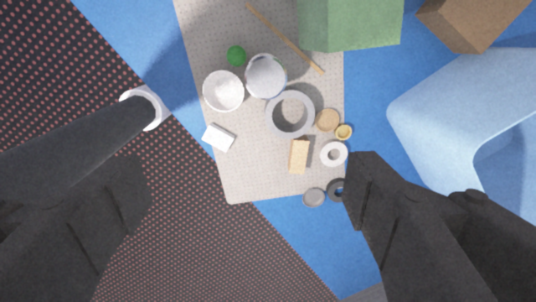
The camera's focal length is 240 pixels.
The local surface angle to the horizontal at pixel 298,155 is 0°.
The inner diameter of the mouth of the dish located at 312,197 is 5.7cm.
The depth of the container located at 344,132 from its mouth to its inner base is 1.2cm.
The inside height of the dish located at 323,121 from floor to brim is 0.7cm.
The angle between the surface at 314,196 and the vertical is 89°.
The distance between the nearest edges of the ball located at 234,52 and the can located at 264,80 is 0.7cm.
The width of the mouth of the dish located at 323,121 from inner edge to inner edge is 5.0cm.
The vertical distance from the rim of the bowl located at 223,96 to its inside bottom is 4.0cm.
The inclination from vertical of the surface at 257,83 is 90°.
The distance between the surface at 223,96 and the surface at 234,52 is 10.2cm.
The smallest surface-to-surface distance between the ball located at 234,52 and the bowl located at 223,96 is 1.3cm.
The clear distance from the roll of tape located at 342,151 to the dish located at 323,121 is 2.3cm.
